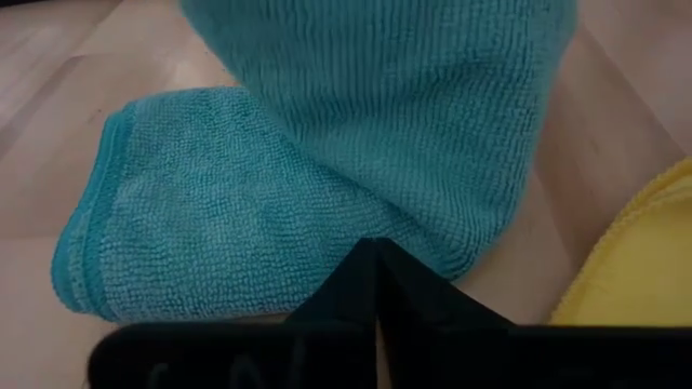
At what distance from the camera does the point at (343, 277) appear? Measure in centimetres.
About 7.7 cm.

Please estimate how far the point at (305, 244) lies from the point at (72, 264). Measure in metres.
Around 0.071 m.

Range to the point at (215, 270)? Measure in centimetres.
It's about 10.7 cm away.

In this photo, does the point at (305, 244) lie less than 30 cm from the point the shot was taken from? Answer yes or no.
Yes.

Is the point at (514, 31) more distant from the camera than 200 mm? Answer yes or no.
No.

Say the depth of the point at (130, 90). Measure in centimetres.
Maybe 20.2 cm.

